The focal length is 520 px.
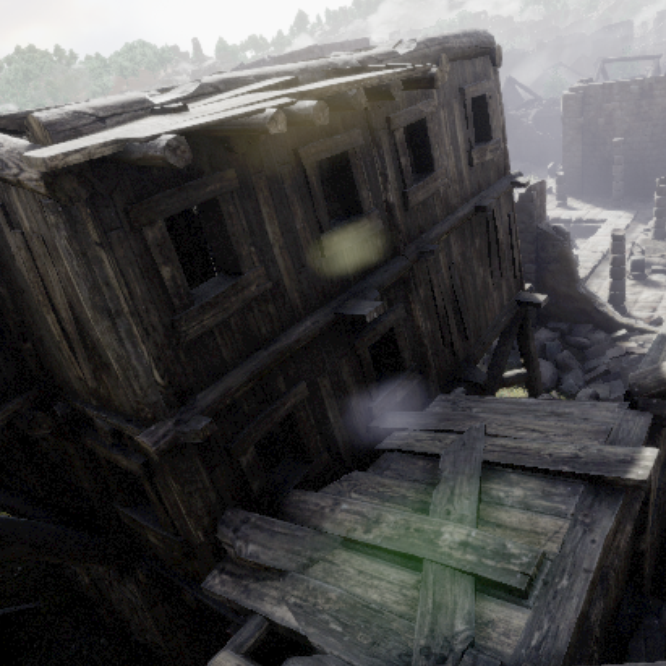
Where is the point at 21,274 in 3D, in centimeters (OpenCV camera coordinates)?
(-331, -63, 578)

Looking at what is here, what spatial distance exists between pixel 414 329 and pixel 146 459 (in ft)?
15.3

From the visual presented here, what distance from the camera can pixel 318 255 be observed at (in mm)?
6892

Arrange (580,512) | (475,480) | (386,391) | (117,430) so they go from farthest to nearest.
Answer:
(386,391)
(117,430)
(475,480)
(580,512)

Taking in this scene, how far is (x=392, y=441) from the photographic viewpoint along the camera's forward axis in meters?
6.96

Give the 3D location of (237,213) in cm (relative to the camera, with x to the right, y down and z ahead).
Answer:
(-105, -134, 581)

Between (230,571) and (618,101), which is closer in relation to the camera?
(230,571)

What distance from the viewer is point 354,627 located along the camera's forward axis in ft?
14.6

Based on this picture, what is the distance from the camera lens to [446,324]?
371 inches

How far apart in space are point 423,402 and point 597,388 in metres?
8.53

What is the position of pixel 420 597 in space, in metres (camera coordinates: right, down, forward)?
(0.75, 2.22, 4.38)

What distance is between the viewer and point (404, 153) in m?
8.03

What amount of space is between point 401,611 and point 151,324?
347cm

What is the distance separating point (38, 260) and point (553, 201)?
34.6 metres

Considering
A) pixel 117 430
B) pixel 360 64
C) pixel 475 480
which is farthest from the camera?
pixel 360 64

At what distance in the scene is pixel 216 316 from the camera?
223 inches

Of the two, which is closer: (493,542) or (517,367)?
(493,542)

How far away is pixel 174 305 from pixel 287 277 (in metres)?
1.62

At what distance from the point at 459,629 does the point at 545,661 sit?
639mm

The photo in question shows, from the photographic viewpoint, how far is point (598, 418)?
583cm

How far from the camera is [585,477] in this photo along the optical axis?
498 centimetres

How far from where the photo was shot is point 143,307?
512 cm

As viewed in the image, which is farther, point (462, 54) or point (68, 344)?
point (462, 54)
